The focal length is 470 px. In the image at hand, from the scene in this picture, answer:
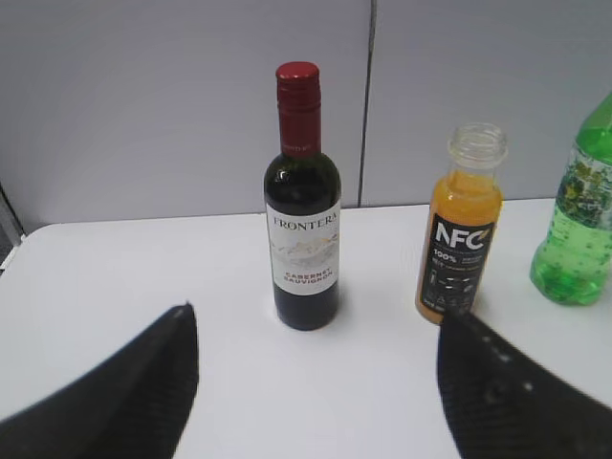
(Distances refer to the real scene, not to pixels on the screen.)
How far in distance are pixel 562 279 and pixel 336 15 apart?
13.09 inches

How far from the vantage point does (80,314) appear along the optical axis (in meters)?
0.49

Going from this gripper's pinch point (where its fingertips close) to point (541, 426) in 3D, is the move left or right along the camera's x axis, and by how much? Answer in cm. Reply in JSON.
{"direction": "right", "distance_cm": 3.2}

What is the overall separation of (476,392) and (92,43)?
1.625 feet

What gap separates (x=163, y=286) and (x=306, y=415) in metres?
0.22

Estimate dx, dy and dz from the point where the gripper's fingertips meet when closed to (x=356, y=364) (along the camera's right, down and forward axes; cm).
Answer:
(3.9, 9.7, 29.1)

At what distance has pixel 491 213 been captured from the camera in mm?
356

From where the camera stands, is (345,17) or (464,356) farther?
(345,17)

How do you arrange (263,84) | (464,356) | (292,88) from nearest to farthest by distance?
(464,356), (292,88), (263,84)

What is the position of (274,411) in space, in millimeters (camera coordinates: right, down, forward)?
(-27, 158, 383)

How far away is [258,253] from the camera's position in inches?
21.13

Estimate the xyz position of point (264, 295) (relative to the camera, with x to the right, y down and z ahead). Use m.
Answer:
(-0.046, 0.082, 0.485)

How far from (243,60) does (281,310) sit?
10.10 inches

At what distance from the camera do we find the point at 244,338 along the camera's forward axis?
443mm

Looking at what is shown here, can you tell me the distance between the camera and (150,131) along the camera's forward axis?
53.3cm

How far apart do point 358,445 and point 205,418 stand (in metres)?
0.12

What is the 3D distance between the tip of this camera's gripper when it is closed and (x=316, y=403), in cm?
29.1

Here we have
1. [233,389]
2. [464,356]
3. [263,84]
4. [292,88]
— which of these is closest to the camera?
[464,356]

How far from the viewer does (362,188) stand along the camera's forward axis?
60.1 cm

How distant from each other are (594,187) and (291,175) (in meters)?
0.25

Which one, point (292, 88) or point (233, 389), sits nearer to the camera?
point (292, 88)

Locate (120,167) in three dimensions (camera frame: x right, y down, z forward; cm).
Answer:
(-22.3, -5.8, 56.1)

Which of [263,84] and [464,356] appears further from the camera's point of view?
[263,84]

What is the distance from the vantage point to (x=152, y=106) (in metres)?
0.51

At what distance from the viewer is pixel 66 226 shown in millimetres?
611

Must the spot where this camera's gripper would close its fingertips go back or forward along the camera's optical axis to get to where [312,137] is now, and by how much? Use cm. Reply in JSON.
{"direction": "forward", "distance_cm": 21.3}

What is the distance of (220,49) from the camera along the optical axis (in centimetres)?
47.7
